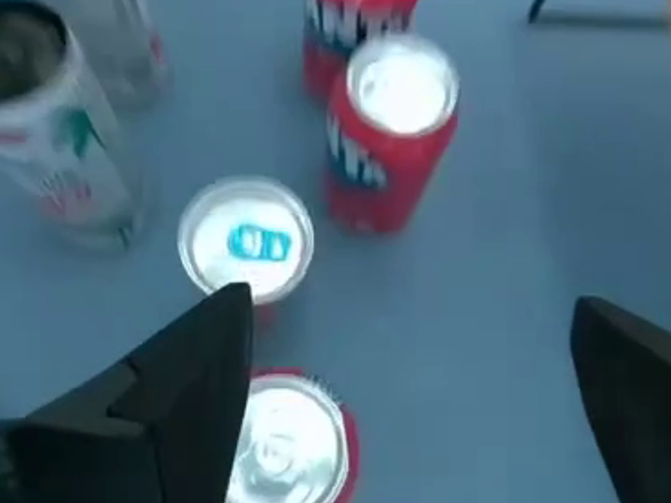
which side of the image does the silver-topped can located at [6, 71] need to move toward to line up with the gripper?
right
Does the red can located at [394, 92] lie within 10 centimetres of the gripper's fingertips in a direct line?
nope
